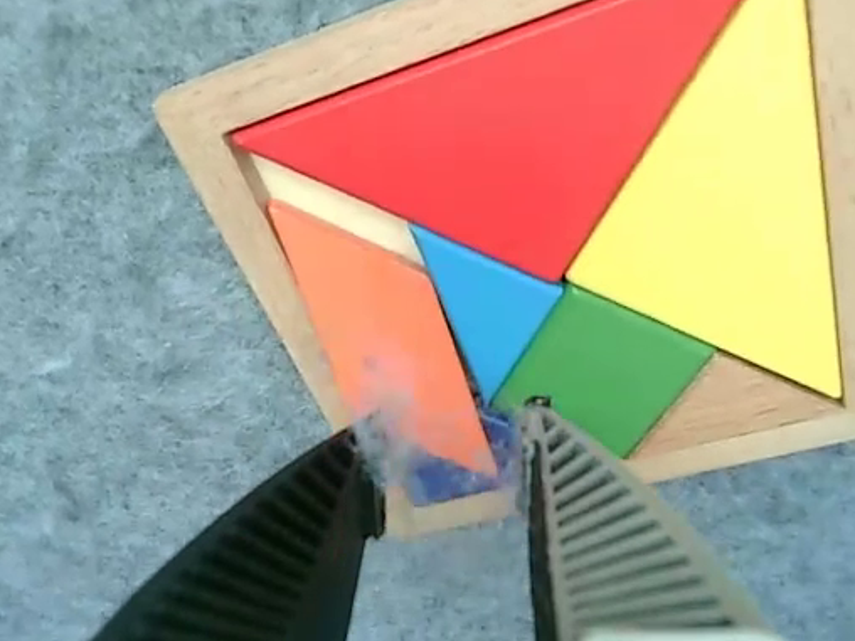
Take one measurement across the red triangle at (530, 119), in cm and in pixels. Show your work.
Physical size ≈ 4.2 cm
Opposite edges: (499, 33), (578, 248)
Size in pixels = sqrt((578 - 499)^2 + (248 - 33)^2) = 229 px
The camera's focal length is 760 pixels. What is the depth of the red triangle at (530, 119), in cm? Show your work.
Depth = focal length * physical size / size in pixels = 760 * 4.2 / 229 = 13.9 cm
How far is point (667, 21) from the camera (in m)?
0.124
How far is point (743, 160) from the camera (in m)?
0.136
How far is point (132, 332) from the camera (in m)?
0.175
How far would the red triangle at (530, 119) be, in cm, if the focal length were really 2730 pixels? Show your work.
Depth = focal length * physical size / size in pixels = 2730 * 4.2 / 229 = 50.1 cm
